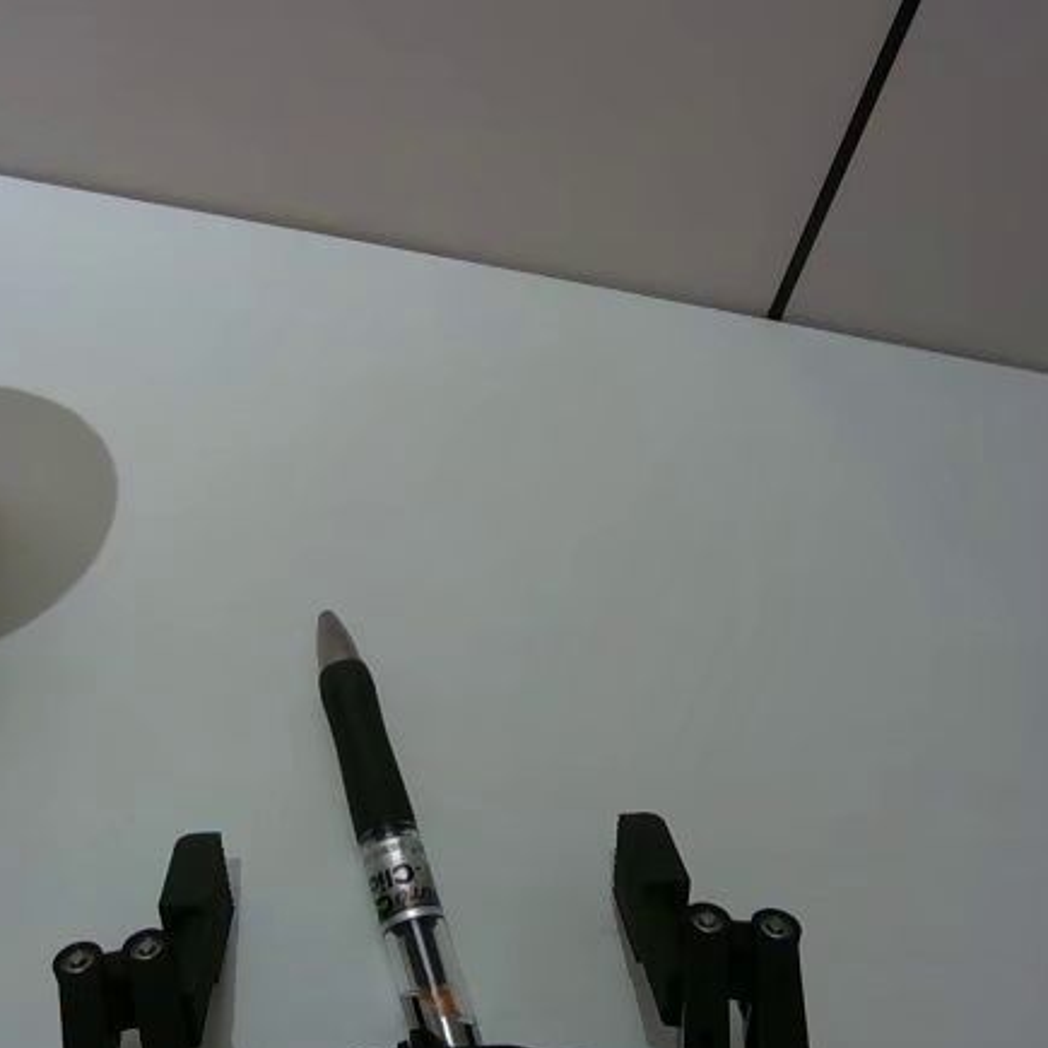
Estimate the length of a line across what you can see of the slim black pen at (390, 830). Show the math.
True span: about 1.3 cm
Endpoints: (357, 840), (415, 824)
Span in the image = sqrt((415 - 357)^2 + (840 - 824)^2) = 60 px
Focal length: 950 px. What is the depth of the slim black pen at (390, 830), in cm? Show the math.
Depth = focal length * true span / span in the image = 950 * 1.3 / 60 = 20.6 cm
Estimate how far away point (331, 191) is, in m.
0.325
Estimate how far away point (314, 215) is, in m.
0.334
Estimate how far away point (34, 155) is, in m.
0.339
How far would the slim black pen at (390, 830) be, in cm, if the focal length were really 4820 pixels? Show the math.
Depth = focal length * true span / span in the image = 4820 * 1.3 / 60 = 104.4 cm
